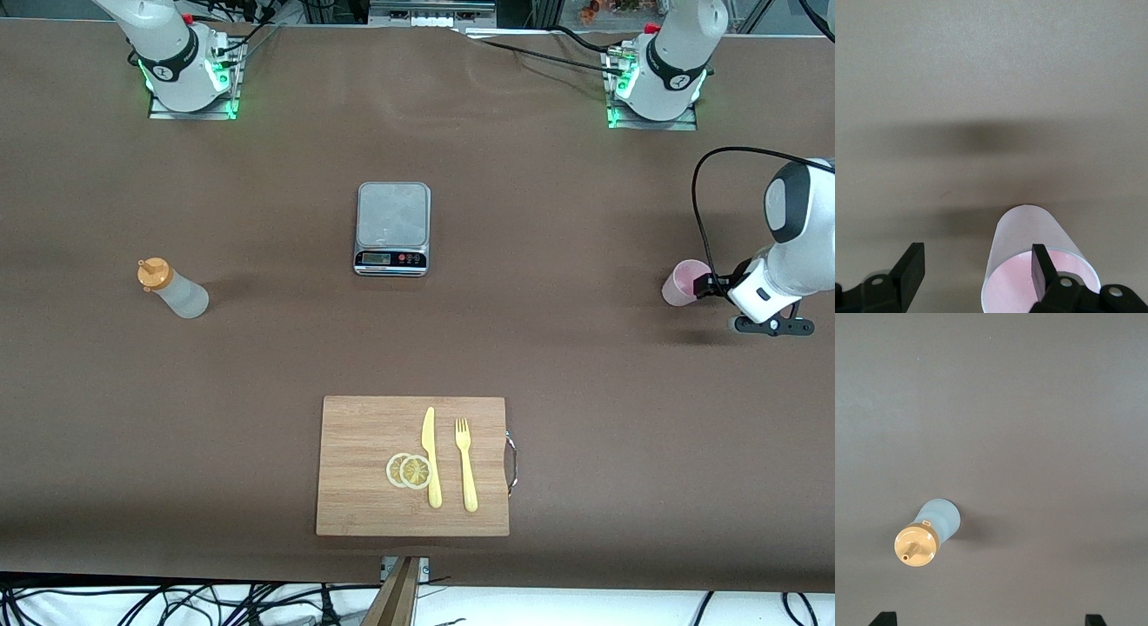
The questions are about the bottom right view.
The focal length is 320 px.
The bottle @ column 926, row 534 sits 25.5 cm from the gripper's fingertips.
